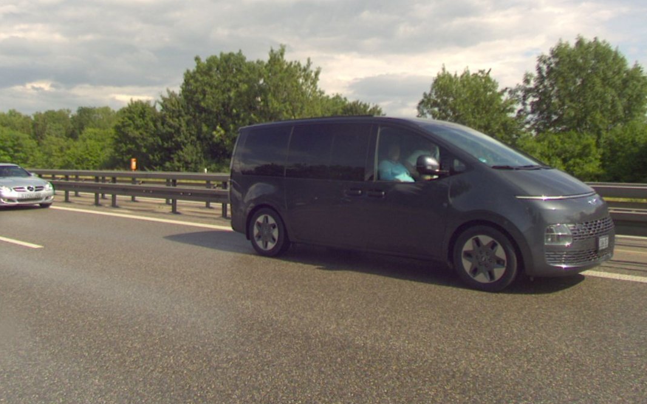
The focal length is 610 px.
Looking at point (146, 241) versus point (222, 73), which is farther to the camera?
point (222, 73)

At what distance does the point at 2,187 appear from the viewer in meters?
16.2

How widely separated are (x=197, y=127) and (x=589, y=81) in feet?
110

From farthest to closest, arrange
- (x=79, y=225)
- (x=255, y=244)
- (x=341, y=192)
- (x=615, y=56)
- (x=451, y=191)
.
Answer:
(x=615, y=56), (x=79, y=225), (x=255, y=244), (x=341, y=192), (x=451, y=191)

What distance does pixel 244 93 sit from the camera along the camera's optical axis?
50.9 m

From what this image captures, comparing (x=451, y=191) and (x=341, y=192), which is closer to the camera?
(x=451, y=191)

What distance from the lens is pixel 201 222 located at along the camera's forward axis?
13330 mm

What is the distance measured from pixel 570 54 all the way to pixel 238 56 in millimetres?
30066

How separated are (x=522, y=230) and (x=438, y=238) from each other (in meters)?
0.86

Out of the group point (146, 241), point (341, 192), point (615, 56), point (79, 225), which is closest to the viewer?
point (341, 192)

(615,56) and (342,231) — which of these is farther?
(615,56)

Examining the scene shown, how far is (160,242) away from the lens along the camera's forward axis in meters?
10.4

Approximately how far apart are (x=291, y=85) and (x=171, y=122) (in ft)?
42.5

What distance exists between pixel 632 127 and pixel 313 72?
2392cm

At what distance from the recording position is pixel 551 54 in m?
37.7

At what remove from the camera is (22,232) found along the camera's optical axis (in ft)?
37.4

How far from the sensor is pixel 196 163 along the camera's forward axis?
53.4m

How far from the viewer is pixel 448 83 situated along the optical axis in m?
37.6

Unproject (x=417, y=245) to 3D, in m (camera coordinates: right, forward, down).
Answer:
(1.06, 7.16, 0.48)

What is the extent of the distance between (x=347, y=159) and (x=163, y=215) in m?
8.38

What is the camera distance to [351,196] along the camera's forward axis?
7.70 metres

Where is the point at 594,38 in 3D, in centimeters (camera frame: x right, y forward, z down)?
(1609, 3734, -958)

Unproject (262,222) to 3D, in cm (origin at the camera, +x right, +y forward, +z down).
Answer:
(-90, 883, 30)
